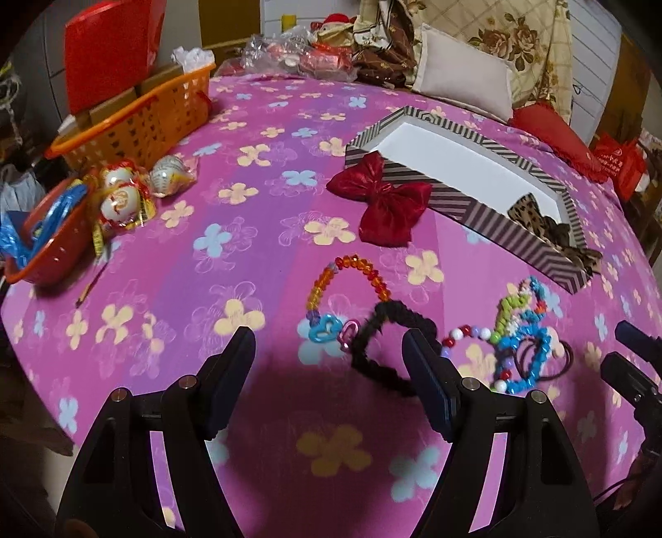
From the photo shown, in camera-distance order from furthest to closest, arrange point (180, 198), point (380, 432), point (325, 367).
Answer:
point (180, 198) → point (325, 367) → point (380, 432)

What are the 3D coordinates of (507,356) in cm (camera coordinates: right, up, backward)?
(13.9, -6.6, -15.3)

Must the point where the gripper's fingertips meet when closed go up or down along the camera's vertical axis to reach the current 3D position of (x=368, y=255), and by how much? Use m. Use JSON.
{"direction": "up", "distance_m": 0.048}

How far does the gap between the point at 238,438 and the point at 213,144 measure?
0.386 metres

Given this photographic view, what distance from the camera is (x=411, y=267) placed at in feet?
0.695

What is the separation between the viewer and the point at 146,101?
0.219 meters

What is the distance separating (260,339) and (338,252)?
9.7cm

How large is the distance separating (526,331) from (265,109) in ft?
1.741

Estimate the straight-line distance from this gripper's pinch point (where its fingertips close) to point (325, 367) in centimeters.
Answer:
4.3

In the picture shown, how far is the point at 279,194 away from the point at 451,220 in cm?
18.7

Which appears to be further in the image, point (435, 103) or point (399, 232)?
point (435, 103)

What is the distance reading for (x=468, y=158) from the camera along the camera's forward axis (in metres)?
0.339

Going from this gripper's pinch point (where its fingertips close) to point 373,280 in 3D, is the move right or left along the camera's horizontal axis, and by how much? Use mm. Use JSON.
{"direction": "right", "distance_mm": 36}

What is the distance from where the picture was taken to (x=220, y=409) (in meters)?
0.070

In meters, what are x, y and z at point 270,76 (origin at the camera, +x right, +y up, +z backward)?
(-0.167, 0.572, -0.580)

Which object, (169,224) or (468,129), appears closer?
(169,224)

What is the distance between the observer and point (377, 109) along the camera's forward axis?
44.3 cm

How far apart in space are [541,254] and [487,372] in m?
0.147

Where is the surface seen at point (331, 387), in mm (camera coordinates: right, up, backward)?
(3, -75, -154)

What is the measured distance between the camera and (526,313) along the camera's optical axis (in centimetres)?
17.5

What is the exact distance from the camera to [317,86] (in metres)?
0.539

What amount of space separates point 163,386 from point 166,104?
0.390 m

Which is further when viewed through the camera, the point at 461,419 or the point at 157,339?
the point at 157,339

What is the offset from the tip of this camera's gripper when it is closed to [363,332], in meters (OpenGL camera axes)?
(0.024, -0.004, -0.028)

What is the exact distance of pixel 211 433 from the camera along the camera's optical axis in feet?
0.199

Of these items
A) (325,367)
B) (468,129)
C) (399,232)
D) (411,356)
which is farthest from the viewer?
(468,129)

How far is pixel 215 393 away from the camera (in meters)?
0.070
